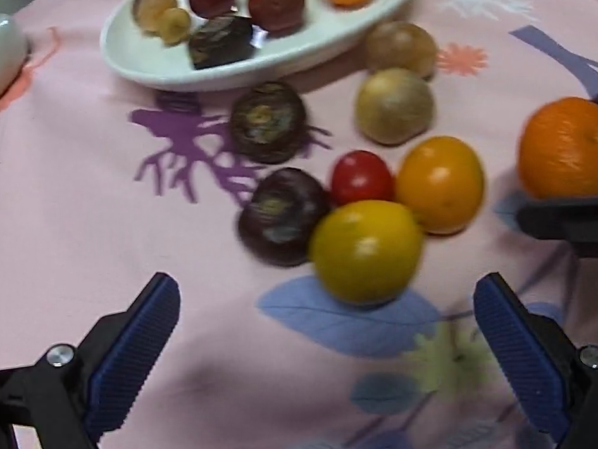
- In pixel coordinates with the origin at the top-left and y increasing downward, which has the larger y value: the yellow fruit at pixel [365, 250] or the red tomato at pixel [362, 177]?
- The yellow fruit
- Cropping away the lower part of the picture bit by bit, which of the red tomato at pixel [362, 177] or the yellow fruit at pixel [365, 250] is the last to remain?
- The red tomato
